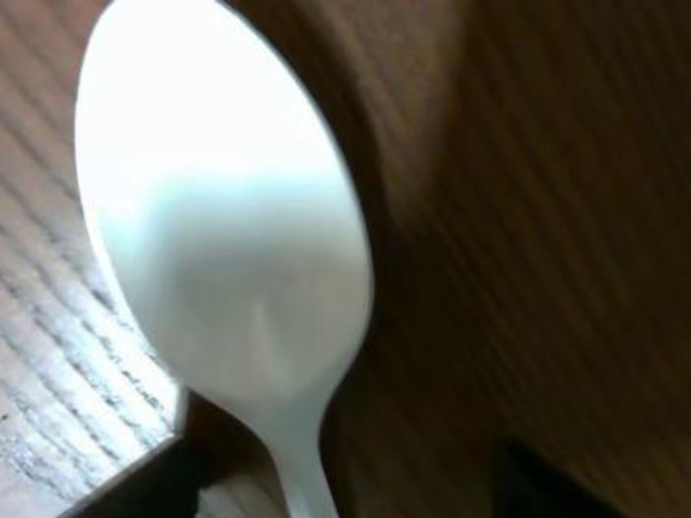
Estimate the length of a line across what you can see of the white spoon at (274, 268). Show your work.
Actual span ≈ 3.8 cm
Opposite edges: (134, 319), (365, 236)
Span in the image = √((365 − 134)² + (319 − 236)²) = 245 px
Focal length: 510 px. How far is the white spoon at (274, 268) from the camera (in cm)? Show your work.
Distance = focal length × actual span ÷ span in the image = 510 × 3.8 ÷ 245 = 7.9 cm
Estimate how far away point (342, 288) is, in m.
0.080
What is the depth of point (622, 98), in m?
0.077
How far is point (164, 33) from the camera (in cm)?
6.4
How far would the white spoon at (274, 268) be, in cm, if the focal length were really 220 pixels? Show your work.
Distance = focal length × actual span ÷ span in the image = 220 × 3.8 ÷ 245 = 3.4 cm
